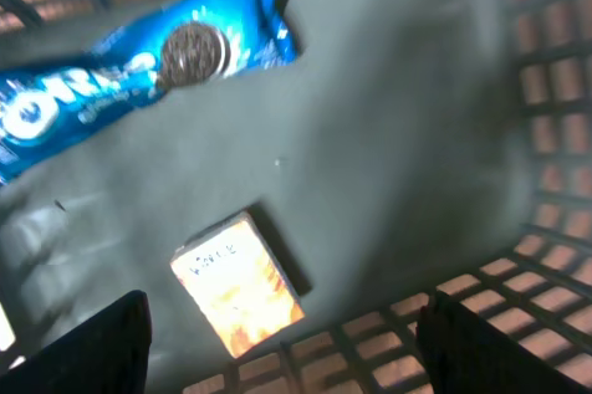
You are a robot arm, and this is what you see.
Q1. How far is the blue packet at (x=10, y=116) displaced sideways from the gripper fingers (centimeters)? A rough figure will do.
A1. 14 to the left

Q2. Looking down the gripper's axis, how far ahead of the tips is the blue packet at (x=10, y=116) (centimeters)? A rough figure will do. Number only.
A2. 13

